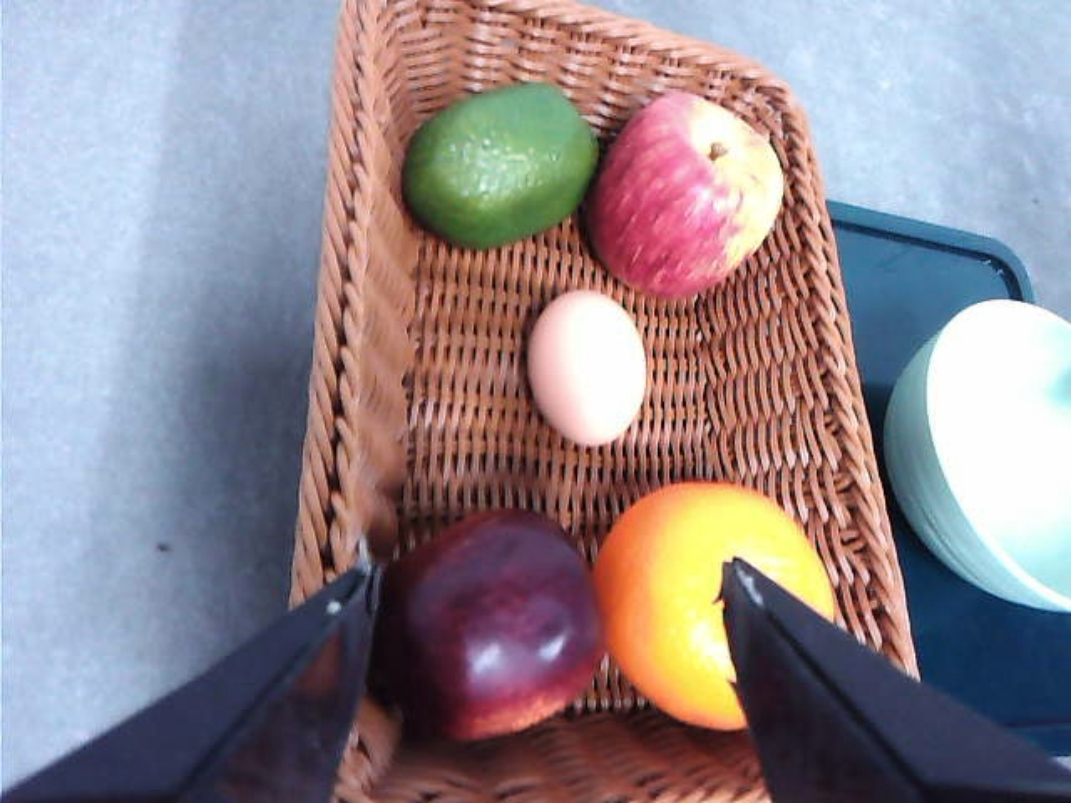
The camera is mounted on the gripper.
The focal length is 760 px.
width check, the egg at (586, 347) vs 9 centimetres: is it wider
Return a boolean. False
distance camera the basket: 27.4 centimetres.
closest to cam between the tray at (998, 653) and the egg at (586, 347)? The egg.
